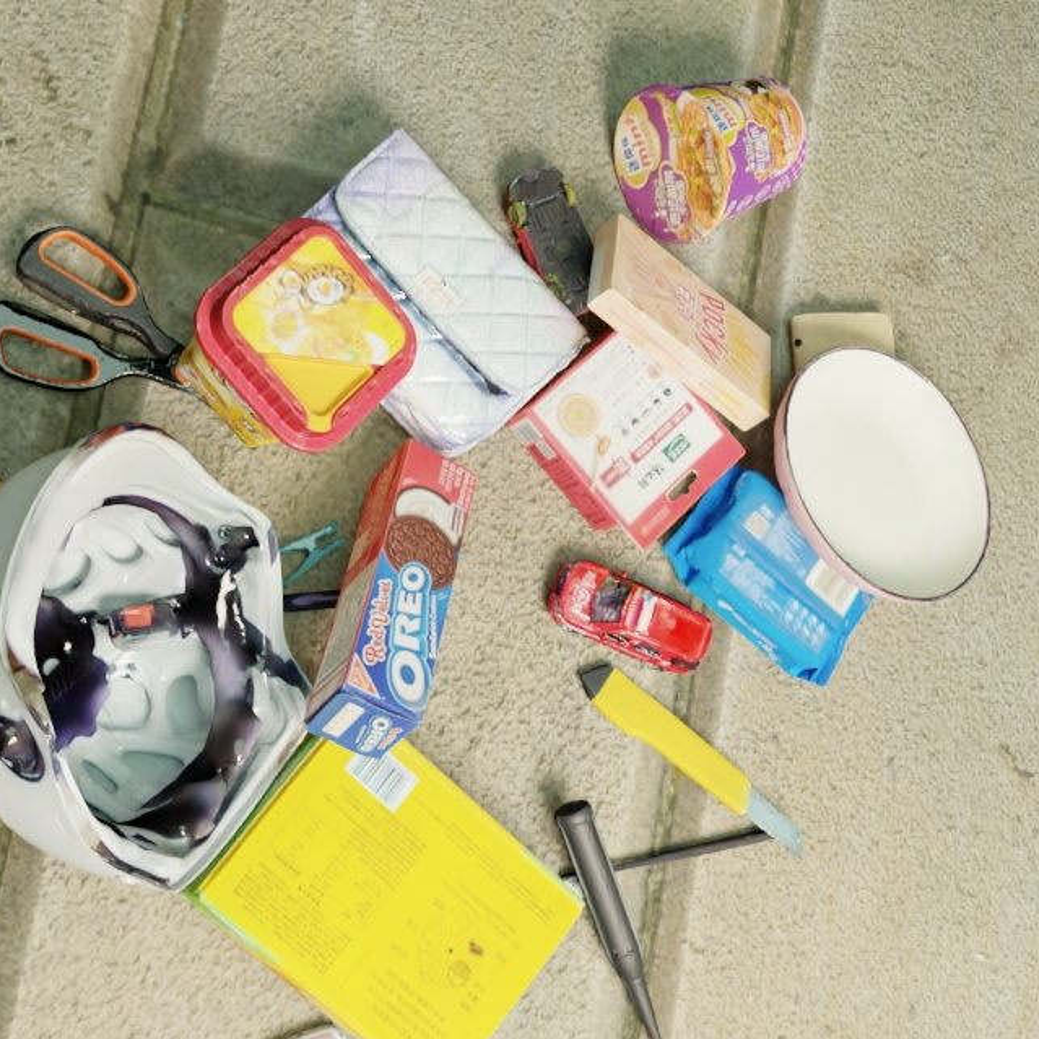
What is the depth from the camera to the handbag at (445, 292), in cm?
98.7
